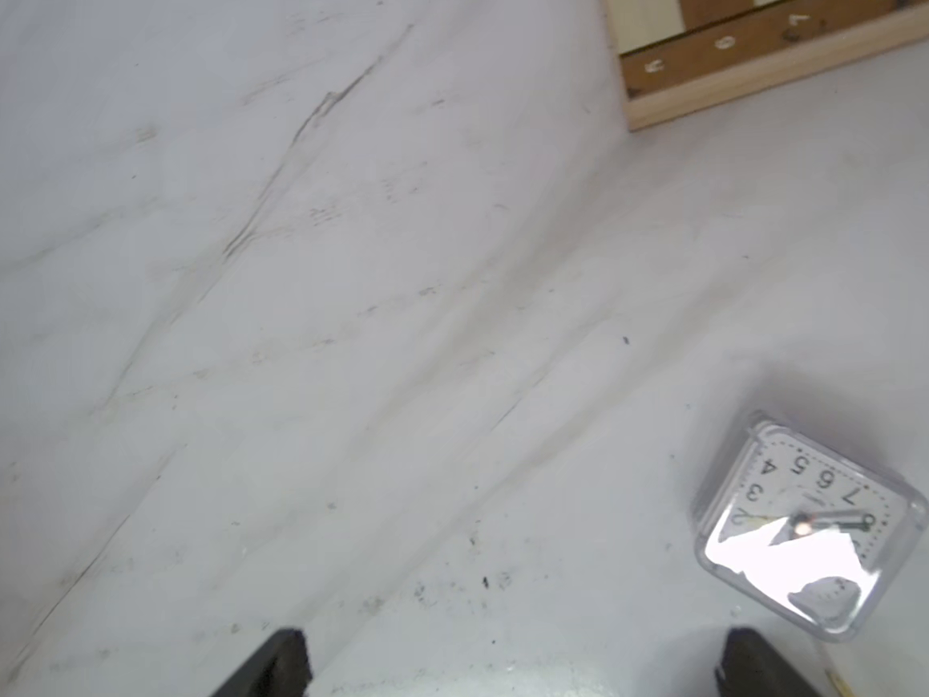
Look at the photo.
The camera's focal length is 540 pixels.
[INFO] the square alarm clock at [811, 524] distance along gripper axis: 82 mm
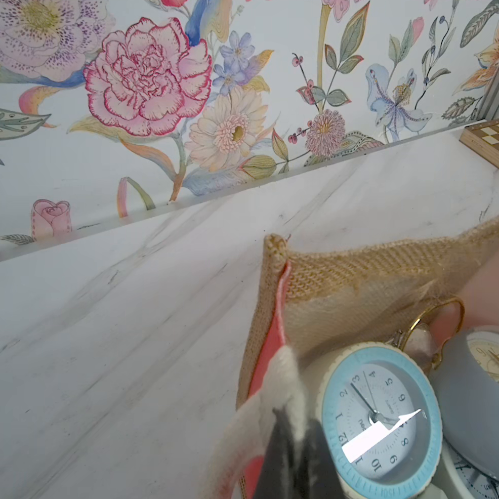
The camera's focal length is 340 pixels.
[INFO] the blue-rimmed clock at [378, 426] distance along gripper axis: 67 mm
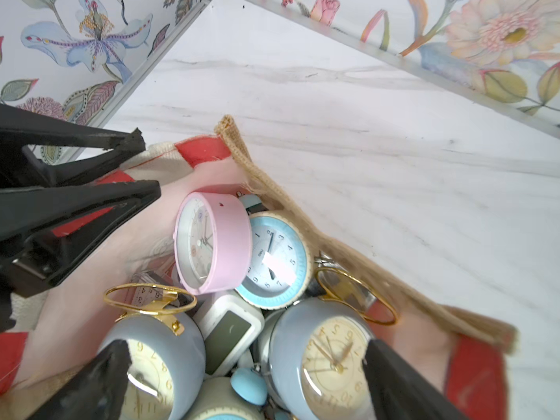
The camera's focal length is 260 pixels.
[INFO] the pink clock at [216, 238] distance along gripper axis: 106 mm
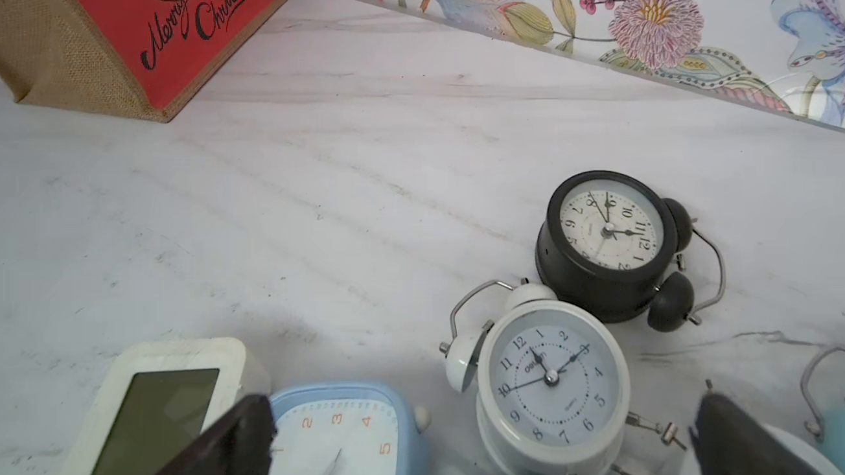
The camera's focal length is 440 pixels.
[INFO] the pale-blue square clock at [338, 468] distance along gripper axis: 65 mm
